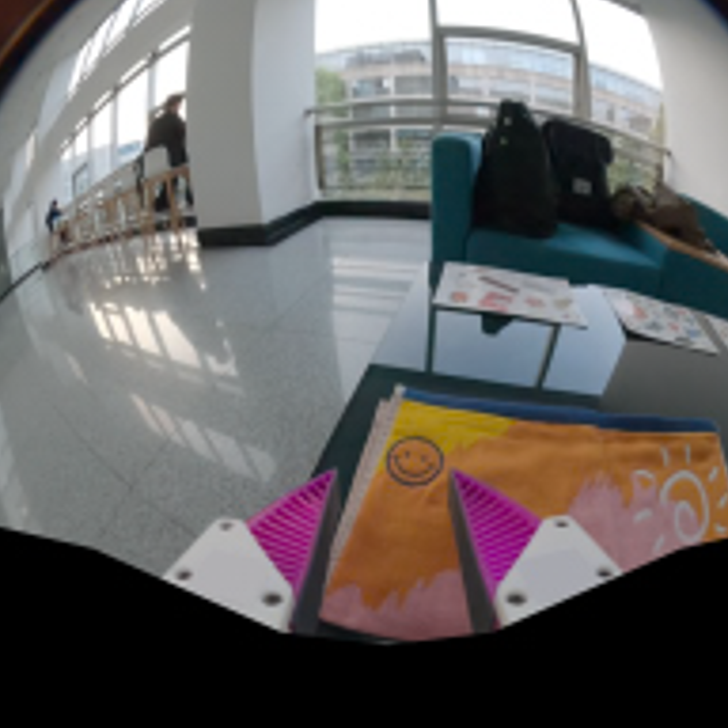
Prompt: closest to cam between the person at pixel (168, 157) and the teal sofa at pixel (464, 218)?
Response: Closer: the teal sofa

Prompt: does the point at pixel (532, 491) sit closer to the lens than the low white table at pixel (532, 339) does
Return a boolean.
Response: True

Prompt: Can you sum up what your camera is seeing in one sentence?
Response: My gripper is over a colourful folded cloth in a bright, large-windowed hall, with a teal sofa holding dark bags nearby and people further off to the left.

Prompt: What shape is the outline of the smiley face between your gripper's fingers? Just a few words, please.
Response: Round, like a circle

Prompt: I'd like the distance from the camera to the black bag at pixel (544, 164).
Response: Somewhere near 0.633 m.

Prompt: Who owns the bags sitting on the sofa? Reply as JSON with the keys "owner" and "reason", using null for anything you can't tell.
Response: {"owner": null, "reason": "The photo doesn't show who the bags belong to."}

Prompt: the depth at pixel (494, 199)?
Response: 0.745 m, roughly.

